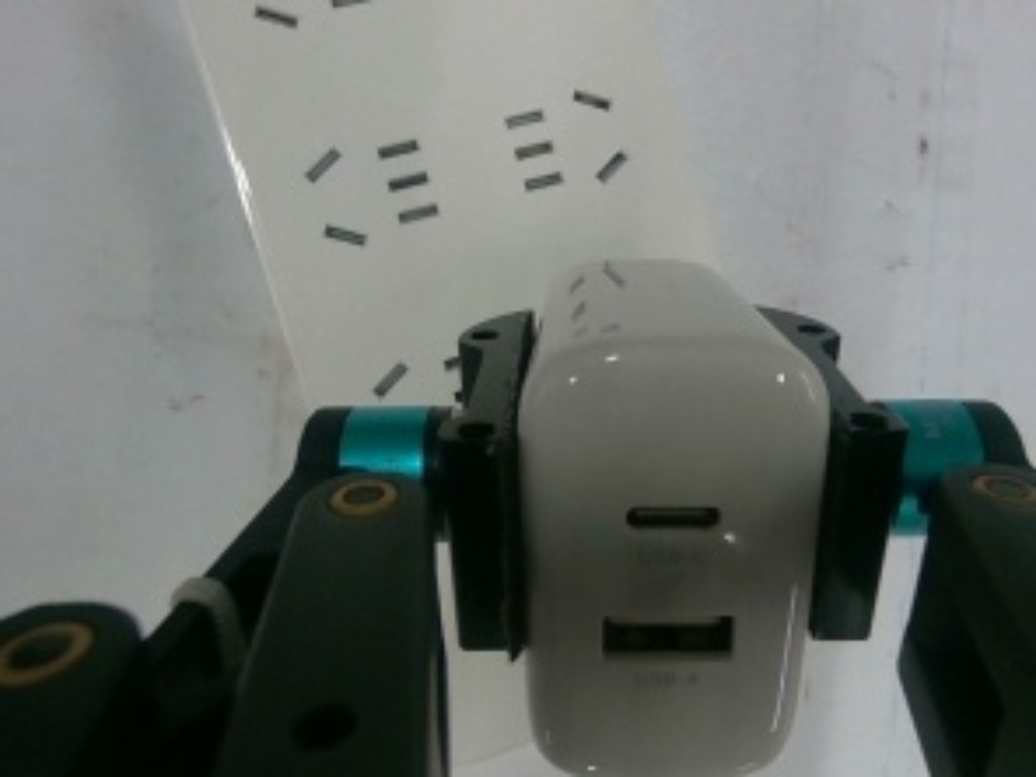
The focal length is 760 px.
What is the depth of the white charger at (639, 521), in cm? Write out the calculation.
Physical span ≈ 3.2 cm
Edges: (526, 521), (817, 521)
Apparent span = 817 - 526 = 291 px
Depth = focal length * physical span / apparent span = 760 * 3.2 / 291 = 8.4 cm
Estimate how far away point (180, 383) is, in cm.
16.4
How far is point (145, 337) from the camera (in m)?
0.163
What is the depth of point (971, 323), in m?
0.202
